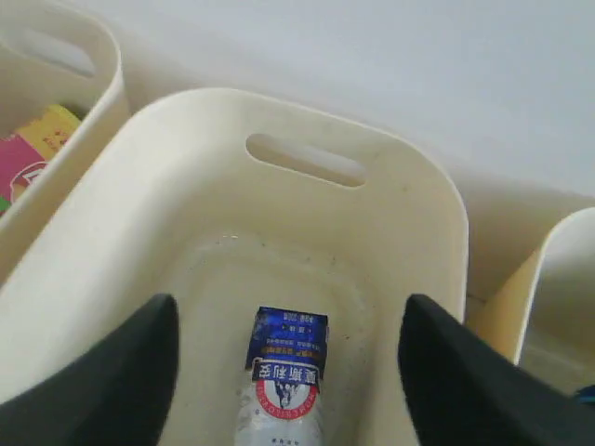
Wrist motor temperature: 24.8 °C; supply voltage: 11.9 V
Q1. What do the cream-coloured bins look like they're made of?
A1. Smooth, moulded plastic

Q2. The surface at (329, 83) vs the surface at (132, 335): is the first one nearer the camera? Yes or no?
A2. no

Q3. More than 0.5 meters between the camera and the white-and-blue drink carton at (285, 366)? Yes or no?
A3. no

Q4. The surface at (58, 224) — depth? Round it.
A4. 0.20 meters

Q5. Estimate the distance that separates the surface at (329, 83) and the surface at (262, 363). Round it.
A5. 0.16 meters

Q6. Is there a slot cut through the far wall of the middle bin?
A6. Yes, a long rounded one.

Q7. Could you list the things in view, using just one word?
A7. Containers

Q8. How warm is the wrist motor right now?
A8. The wrist motor is at 24.8 °C.

